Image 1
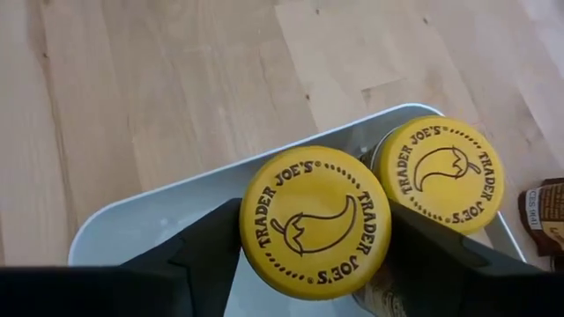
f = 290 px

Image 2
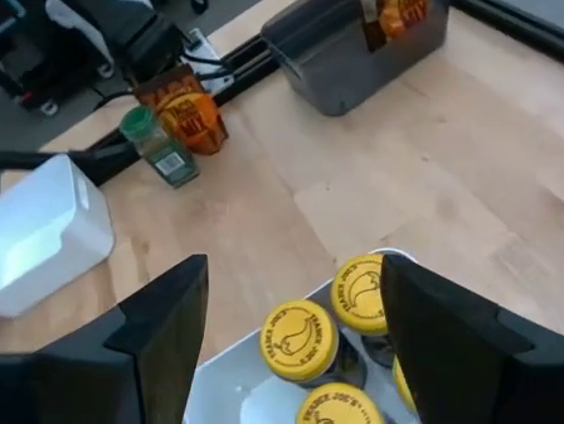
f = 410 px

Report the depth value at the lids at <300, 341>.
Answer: 249 millimeters
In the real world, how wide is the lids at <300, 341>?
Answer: 48 millimeters
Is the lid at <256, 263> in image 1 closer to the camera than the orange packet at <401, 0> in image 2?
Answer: yep
